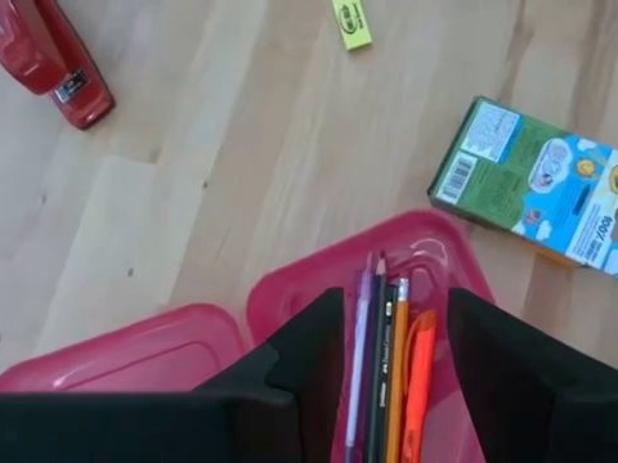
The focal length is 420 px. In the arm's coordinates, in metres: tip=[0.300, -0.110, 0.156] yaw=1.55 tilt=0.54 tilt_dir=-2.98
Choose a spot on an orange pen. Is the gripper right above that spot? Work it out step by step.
Orange pen: at (424, 328)
Going straight down, the gripper lands at: (404, 311)
Error right in the picture ≈ 0.011 m
Error up in the picture ≈ -0.010 m
Picture right, in the arm's axes = (cos(yaw), sin(yaw)) = (cos(1.55), sin(1.55)) = (0.021, 1.000)
Picture up, in the arm's axes = (-sin(yaw), cos(yaw)) = (-1.000, 0.021)
Move = error right × picture right + error up × picture up = 0.011 × (0.021, 1.000) + (-0.010) × (-1.000, 0.021) = (0.010, 0.011) m
New position = tip + move = (0.300, -0.110) + (0.010, 0.011) = (0.310, -0.099) m
Length of the move = √(0.010² + 0.011²) = 0.015 m
Lined up (within 0.02 m)? 0.015 < 0.02, so yes
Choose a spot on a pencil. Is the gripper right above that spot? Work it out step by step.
Pencil: at (377, 308)
Going straight down, the gripper lands at: (404, 311)
Error right in the picture ≈ -0.016 m
Error up in the picture ≈ 0.003 m
Picture right, in the arm's axes = (cos(yaw), sin(yaw)) = (cos(1.55), sin(1.55)) = (0.021, 1.000)
Picture up, in the arm's axes = (-sin(yaw), cos(yaw)) = (-1.000, 0.021)
Move = error right × picture right + error up × picture up = -0.016 × (0.021, 1.000) + 0.003 × (-1.000, 0.021) = (-0.003, -0.016) m
New position = tip + move = (0.300, -0.110) + (-0.003, -0.016) = (0.297, -0.126) m
Length of the move = √((-0.003)² + (-0.016)²) = 0.016 m
Lined up (within 0.02 m)? 0.016 < 0.02, so yes
